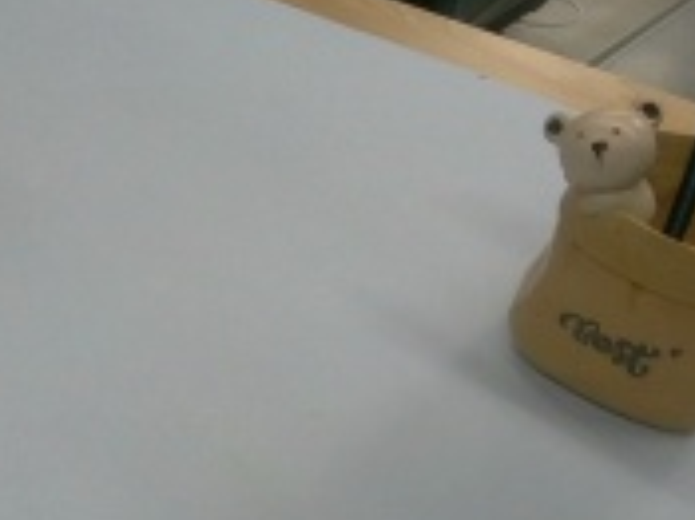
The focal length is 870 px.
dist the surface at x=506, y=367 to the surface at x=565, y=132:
4 inches
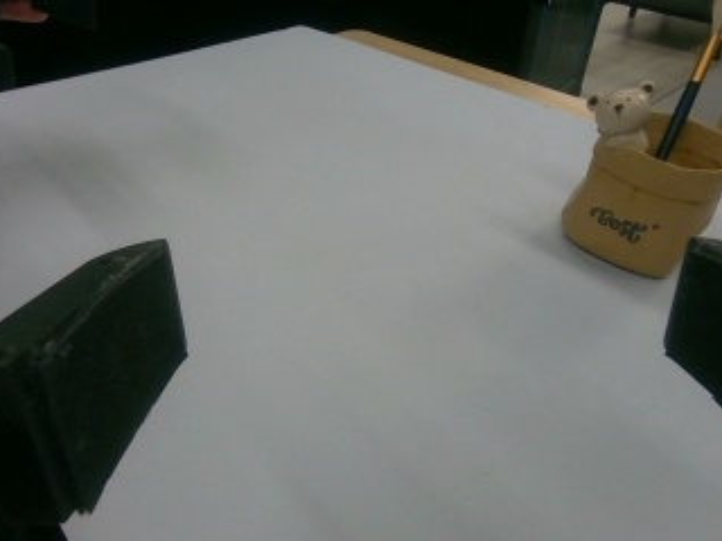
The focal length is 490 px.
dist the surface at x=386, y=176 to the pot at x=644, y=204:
7 inches
